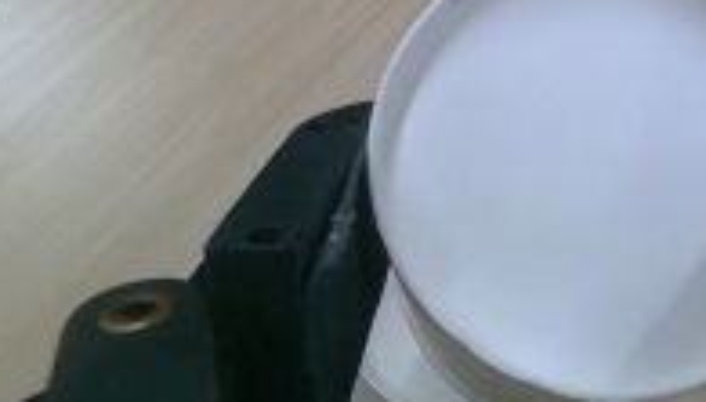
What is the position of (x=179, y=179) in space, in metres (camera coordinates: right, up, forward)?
(-0.078, 0.011, 0.394)

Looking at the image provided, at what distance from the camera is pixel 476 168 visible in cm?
8.4

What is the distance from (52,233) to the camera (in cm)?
38.4

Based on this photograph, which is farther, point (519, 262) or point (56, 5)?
point (56, 5)

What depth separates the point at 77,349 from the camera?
0.069 meters

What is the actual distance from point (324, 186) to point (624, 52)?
3.6 cm

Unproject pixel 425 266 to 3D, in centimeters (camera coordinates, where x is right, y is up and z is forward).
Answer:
(0.8, -0.7, 8.3)

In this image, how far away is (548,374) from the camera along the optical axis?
7.9 cm

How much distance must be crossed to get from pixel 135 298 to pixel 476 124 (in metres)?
0.037

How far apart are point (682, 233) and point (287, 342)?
0.041 m

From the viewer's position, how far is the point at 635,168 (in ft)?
0.268

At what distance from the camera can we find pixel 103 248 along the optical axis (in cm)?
37.8

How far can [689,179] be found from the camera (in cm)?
8.0

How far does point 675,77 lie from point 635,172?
0.012 m

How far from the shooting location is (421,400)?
0.184 metres

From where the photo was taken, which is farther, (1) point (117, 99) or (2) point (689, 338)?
(1) point (117, 99)

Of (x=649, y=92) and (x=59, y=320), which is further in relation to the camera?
(x=59, y=320)
